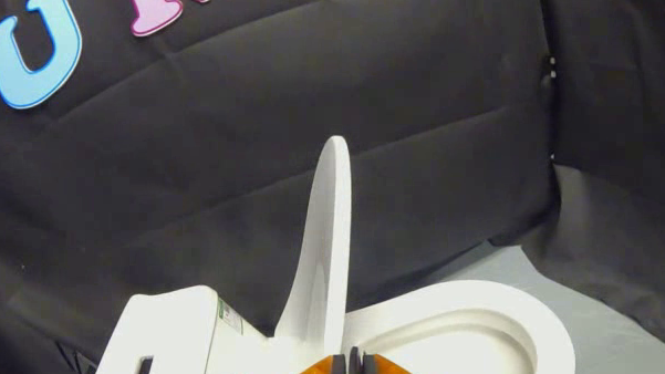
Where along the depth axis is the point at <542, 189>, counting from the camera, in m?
It's about 1.033 metres away.
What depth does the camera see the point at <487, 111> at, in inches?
About 33.2 inches.
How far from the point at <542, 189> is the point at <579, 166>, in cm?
That's roughly 18.3 centimetres.
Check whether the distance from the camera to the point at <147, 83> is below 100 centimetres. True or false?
true
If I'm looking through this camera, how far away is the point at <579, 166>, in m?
That's 0.875 metres.
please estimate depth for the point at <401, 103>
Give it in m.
0.803 metres from the camera.
